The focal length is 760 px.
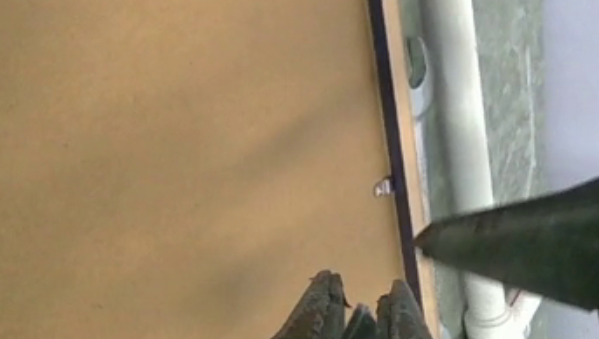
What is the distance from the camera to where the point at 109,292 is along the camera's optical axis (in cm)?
25.5

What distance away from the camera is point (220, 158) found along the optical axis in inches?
11.58

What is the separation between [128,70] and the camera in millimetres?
256

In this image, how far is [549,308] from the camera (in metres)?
0.691

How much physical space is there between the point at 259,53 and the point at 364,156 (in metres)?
0.093

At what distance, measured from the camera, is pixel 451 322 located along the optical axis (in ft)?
1.638

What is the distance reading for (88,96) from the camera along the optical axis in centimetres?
24.5

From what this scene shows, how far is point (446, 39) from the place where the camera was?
0.432 m

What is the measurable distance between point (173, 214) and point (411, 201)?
16.6 cm

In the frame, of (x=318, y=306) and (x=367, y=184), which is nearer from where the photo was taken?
(x=318, y=306)

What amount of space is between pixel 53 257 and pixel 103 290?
0.023 meters

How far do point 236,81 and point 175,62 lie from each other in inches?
1.28

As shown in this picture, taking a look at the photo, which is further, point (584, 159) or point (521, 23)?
point (584, 159)

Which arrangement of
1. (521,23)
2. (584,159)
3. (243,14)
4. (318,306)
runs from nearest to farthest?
(318,306) → (243,14) → (521,23) → (584,159)

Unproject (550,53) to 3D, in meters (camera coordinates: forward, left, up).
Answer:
(0.659, -0.227, 0.105)

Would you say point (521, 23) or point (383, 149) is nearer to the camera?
point (383, 149)

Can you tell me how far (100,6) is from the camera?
24.6 cm

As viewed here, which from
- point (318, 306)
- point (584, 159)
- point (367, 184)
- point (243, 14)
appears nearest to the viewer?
point (318, 306)

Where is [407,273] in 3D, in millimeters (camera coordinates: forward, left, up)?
(418, -62, -58)

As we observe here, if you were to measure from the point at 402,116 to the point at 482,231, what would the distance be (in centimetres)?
19.9

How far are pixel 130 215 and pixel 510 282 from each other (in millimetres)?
128

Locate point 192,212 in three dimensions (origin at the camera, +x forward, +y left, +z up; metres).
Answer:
(0.283, 0.038, -0.016)

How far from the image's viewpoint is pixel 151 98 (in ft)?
0.870
